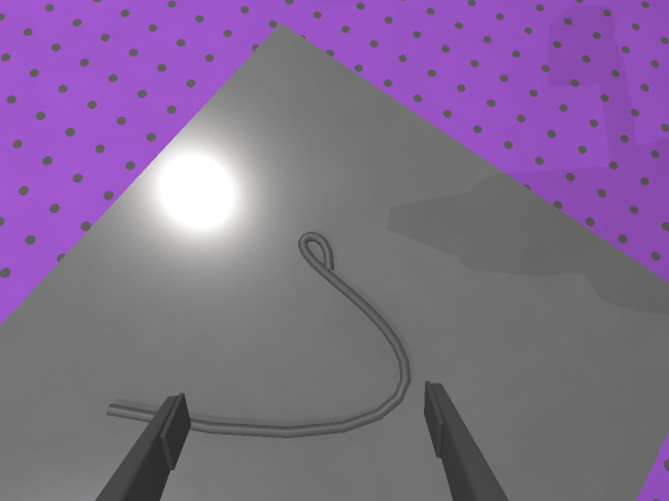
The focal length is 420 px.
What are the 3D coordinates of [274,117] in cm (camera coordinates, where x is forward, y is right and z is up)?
(29.2, -4.2, 9.2)

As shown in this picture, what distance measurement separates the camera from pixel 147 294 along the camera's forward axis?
261 mm

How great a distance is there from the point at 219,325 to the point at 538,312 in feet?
0.661

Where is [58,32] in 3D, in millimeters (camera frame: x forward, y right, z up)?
(297, -197, 155)

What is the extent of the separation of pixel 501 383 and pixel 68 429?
0.256 metres

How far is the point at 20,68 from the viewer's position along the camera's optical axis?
28.9 centimetres

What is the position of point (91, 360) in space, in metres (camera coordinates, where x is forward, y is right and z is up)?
(0.251, -0.144, -0.065)

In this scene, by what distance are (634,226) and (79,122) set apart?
0.383 metres

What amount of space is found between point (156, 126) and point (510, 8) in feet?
0.917

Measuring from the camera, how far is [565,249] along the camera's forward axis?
0.935ft

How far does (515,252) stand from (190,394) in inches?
8.80

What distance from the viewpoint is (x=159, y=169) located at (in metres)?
0.279

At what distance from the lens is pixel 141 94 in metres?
0.290

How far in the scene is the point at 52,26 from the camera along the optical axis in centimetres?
29.7

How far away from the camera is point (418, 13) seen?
0.319m

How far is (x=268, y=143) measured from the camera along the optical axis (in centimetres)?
28.8

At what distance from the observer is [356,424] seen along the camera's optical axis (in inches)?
9.73

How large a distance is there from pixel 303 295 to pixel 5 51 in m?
0.270
